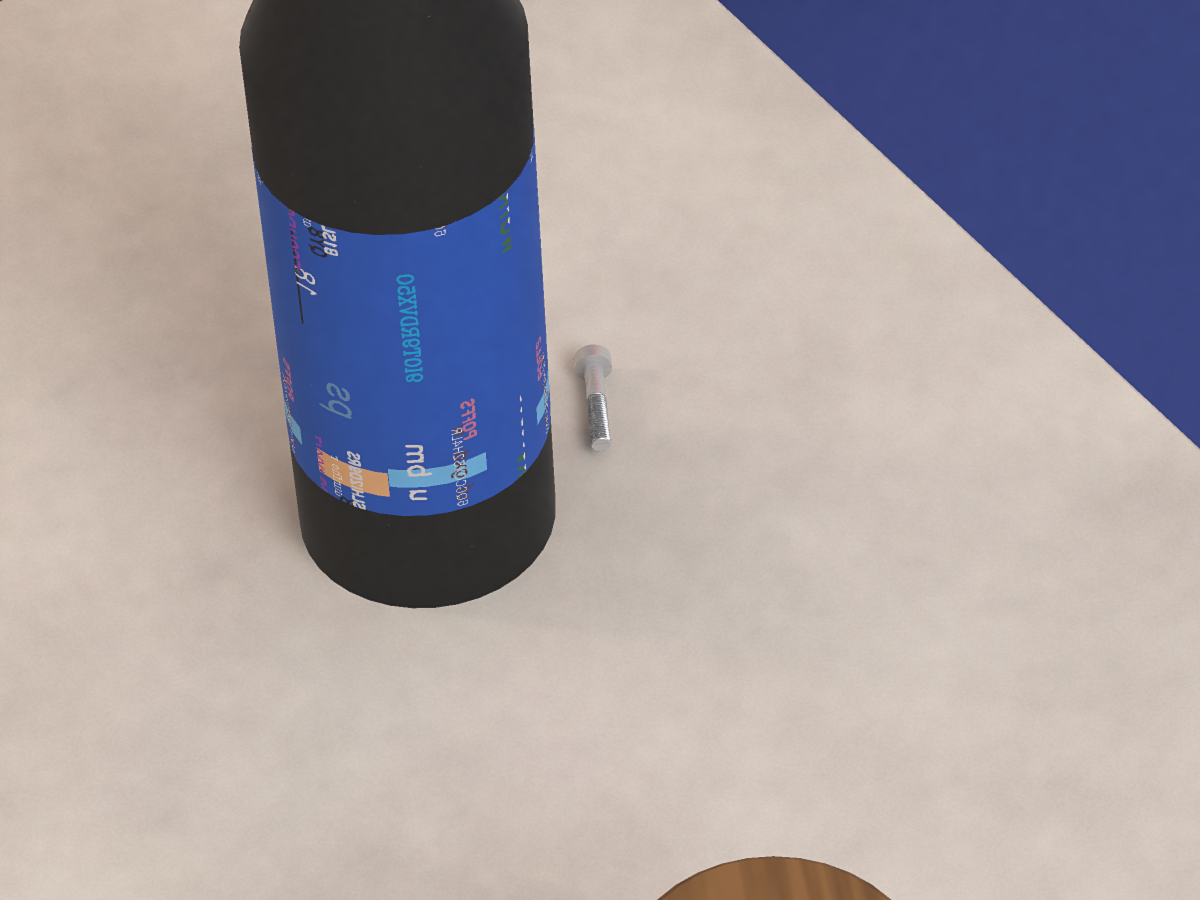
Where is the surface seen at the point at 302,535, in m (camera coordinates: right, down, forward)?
(-0.087, 0.025, 1.203)

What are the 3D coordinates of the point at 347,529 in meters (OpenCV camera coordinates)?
(-0.072, 0.023, 1.169)

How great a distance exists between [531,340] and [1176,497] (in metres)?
0.206

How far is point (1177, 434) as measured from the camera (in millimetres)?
1222

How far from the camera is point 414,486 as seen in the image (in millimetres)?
1146

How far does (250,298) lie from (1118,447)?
0.896 feet

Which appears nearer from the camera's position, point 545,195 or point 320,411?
point 320,411

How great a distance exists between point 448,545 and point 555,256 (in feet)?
0.488

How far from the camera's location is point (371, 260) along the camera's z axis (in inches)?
42.61

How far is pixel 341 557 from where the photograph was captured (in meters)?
1.180

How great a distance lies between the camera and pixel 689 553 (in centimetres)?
119.6

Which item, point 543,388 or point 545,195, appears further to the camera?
point 545,195

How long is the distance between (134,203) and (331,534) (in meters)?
0.180

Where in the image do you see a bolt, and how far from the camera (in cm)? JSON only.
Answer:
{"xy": [594, 374], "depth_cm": 123.5}

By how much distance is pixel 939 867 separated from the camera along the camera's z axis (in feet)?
3.658

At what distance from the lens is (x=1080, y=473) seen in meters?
1.213

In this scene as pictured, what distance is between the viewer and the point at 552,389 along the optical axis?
124.3cm
